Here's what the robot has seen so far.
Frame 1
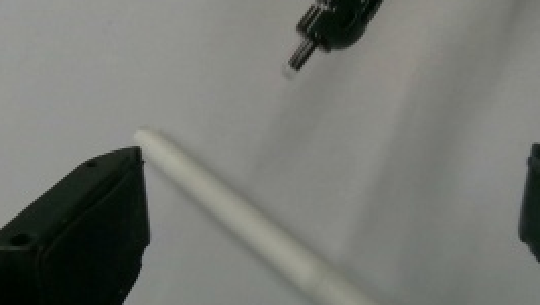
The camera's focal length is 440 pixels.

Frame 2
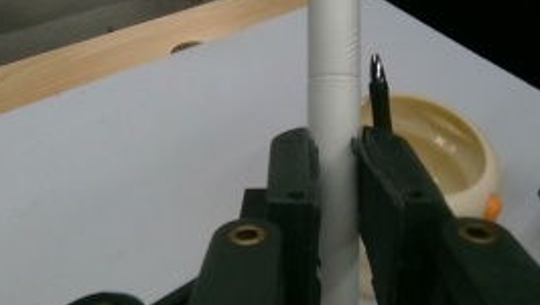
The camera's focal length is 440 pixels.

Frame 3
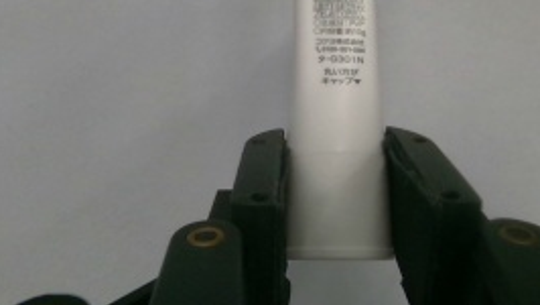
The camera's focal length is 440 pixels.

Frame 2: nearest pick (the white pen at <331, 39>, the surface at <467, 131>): the white pen at <331, 39>
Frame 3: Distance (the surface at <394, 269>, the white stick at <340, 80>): 7.5 centimetres
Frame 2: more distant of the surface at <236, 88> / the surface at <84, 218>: the surface at <236, 88>
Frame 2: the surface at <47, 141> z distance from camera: 35.3 centimetres
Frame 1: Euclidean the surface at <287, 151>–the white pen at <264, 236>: 3.9 centimetres
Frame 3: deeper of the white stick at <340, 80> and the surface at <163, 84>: the surface at <163, 84>
